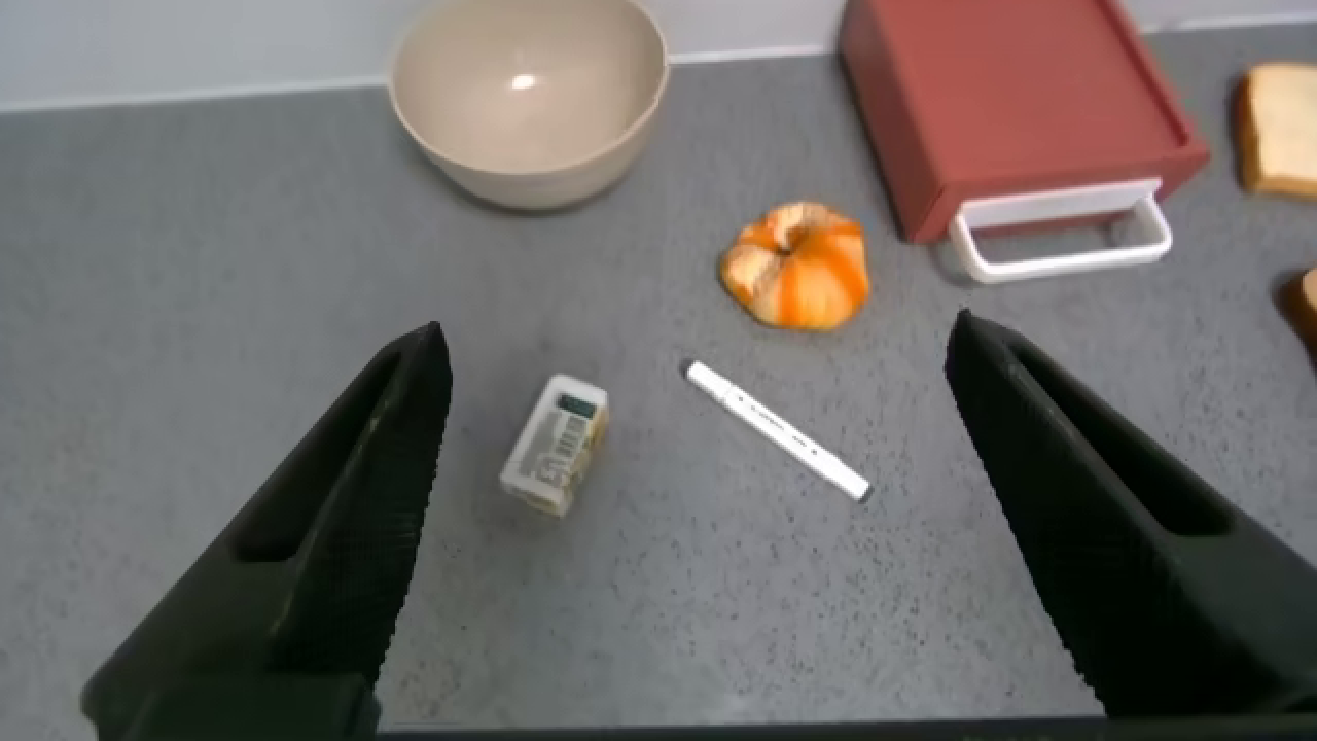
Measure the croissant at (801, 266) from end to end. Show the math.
Real span ≈ 10.0 cm
Opposite edges: (721, 266), (865, 266)
Span in pixels = 865 - 721 = 144 px
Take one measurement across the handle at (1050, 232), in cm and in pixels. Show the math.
Real span ≈ 15.5 cm
Opposite edges: (954, 245), (1163, 219)
Span in pixels = sqrt((1163 - 954)^2 + (245 - 219)^2) = 211 px
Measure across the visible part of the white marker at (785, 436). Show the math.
Real span ≈ 14.5 cm
Opposite edges: (688, 367), (867, 494)
Span in pixels = sqrt((867 - 688)^2 + (494 - 367)^2) = 219 px
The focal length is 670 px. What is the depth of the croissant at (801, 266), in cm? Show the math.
Depth = focal length * real span / span in pixels = 670 * 10.0 / 144 = 46.5 cm
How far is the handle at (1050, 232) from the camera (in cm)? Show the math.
Depth = focal length * real span / span in pixels = 670 * 15.5 / 211 = 49.2 cm
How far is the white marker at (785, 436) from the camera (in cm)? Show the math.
Depth = focal length * real span / span in pixels = 670 * 14.5 / 219 = 44.4 cm
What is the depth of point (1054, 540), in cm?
8.8
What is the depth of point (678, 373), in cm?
47.7
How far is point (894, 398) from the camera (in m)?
0.47
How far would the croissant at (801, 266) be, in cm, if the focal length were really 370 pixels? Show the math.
Depth = focal length * real span / span in pixels = 370 * 10.0 / 144 = 25.7 cm
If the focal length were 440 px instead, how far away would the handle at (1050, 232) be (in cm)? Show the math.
Depth = focal length * real span / span in pixels = 440 * 15.5 / 211 = 32.3 cm
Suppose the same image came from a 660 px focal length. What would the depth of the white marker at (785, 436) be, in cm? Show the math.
Depth = focal length * real span / span in pixels = 660 * 14.5 / 219 = 43.7 cm
